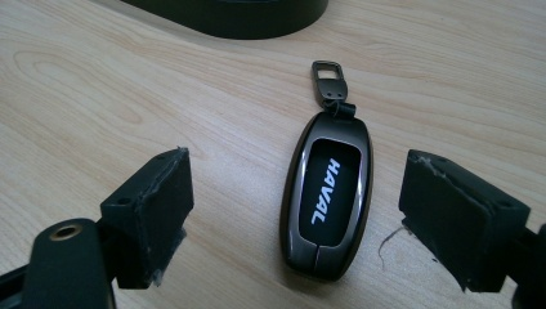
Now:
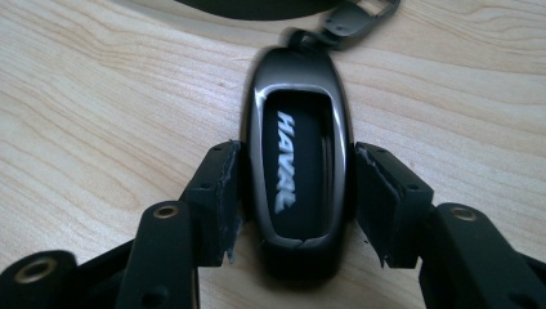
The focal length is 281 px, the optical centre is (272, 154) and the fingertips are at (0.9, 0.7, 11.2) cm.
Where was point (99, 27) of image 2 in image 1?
[136, 36]
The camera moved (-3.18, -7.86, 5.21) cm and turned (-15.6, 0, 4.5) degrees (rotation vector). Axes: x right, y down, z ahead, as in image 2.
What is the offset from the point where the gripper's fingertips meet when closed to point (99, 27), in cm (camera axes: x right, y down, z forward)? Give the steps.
Same point in image 1: (136, 36)
Lens distortion: small
Without the rotation = (136, 36) rotated by (15.6, 0, -4.5) degrees = (99, -54)
Disparity in y = -54 - 27 = -81 px
Pixels from centre = -54 - 154 = -208 px
Depth = (focal length × move down - pixels from centre × move ahead) / disparity = (281 × (-7.86) - (-208) × 5.21) / (-81) = (-2208.66 - (-1083.68)) / (-81) = -1124.98 / (-81) = 13.9 cm
Right of the camera = (x - centre x) × depth / focal length = (99 - 272) × 13.9 / 281 = -8.6 cm
Down from the camera = (y - centre y) × depth / focal length = (27 - 154) × 13.9 / 281 = -6.3 cm
From the fingertips = (right, down, depth) - fingertips = (-8.6, -6.3, 13.9) - (0.9, 0.7, 11.2) = (-9.5, -7.0, 2.7) cm
If I closed now, would that point be between the fingertips? no
